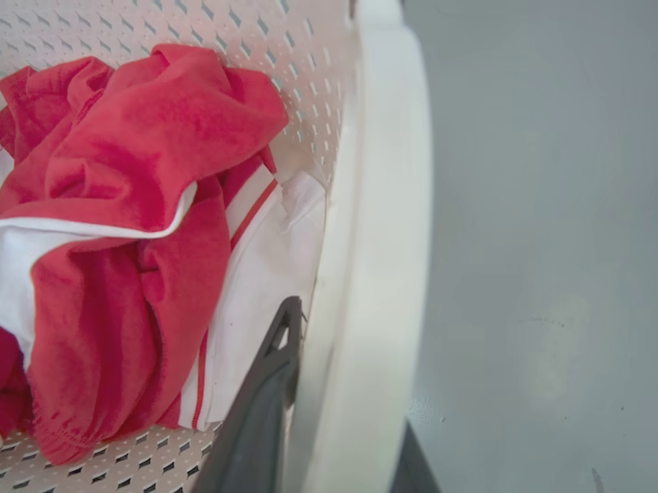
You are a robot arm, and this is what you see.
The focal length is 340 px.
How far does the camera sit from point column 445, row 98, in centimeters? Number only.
39.8

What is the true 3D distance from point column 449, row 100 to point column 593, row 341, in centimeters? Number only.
28.3

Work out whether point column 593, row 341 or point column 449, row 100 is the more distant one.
point column 449, row 100

